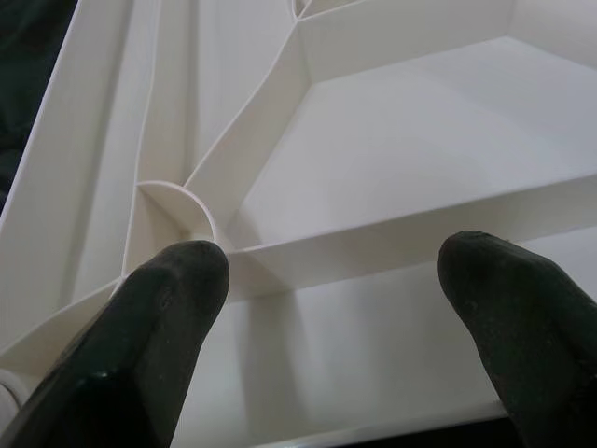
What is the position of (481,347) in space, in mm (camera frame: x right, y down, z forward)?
(41, 28, 86)

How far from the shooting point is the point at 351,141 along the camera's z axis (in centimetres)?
17.7

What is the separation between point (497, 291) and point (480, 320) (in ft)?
0.034

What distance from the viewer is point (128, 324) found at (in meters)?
0.061

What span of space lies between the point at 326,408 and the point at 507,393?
0.177ft

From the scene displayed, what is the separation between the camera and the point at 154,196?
0.460 ft

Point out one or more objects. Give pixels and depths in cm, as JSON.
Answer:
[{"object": "table", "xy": [392, 159], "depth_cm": 16.5}]

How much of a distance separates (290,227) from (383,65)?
11.2cm

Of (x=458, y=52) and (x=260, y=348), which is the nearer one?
(x=260, y=348)

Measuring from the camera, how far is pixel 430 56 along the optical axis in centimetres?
20.1

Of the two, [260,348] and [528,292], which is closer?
[528,292]

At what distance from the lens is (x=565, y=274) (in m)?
0.071

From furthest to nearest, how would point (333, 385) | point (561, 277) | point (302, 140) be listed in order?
point (302, 140) > point (333, 385) > point (561, 277)

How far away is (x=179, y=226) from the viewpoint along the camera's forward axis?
0.149 meters

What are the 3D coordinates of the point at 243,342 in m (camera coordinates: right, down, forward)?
(-0.020, 0.040, 0.128)

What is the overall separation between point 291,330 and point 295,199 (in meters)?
0.057

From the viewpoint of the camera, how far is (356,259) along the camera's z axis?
12.5 cm

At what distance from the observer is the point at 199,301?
8.3cm
